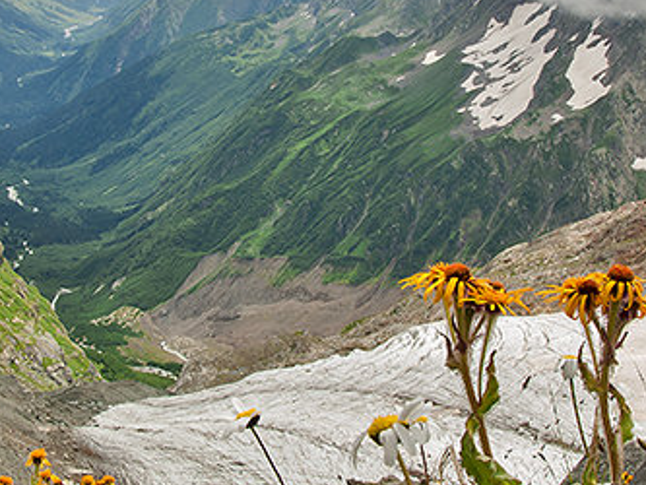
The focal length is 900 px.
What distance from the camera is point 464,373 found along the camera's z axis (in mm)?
5306

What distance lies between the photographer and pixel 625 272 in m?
5.68

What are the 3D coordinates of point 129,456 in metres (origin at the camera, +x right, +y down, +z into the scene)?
(-14.31, 15.34, 66.98)

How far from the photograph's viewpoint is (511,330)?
73.1 metres

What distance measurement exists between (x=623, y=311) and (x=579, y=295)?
0.88 ft

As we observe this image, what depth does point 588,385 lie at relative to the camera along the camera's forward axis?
5303 mm

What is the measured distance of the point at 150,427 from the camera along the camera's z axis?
75652 millimetres

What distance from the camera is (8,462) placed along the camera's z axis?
69.0 meters

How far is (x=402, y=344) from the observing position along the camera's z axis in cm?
8260

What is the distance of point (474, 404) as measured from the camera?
5.76 metres

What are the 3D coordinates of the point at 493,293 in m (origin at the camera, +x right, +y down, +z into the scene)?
(1.04, 0.29, 5.74)

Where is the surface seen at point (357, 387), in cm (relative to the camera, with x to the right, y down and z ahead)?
(258, 1137, 7539)

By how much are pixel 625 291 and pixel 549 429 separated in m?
53.0

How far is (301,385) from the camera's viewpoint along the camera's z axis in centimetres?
7924
